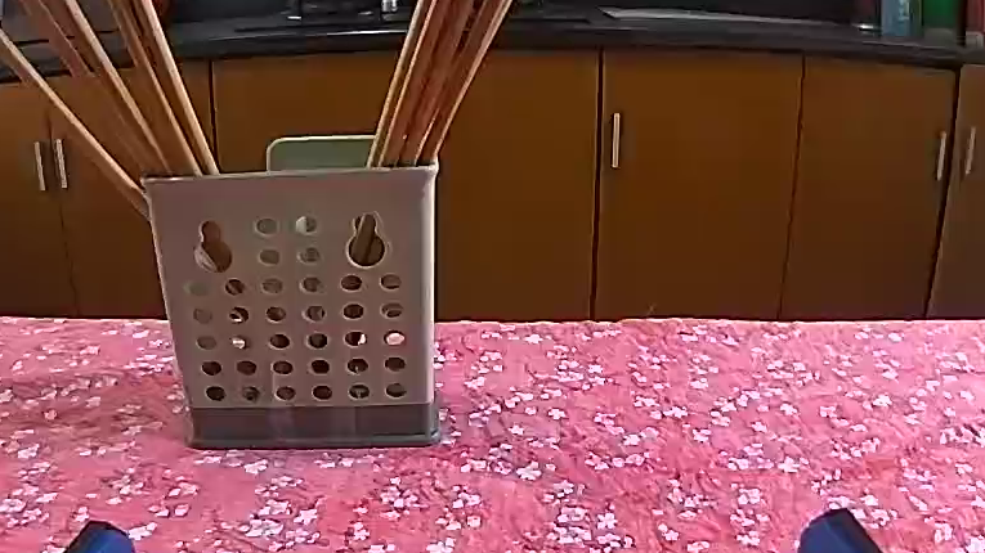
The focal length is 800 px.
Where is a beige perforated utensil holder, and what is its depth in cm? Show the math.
Position in the image: (295, 275)
Opposite edges: (165, 300), (433, 297)
Size in the image = √((433 − 165)² + (300 − 297)²) = 268 px
Real size ≈ 12.8 cm
Distance from the camera = focal length × real size ÷ size in the image = 800 × 12.8 ÷ 268 = 38.2 cm
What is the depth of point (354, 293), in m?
0.36
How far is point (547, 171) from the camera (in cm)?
154.1
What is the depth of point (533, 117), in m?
1.50
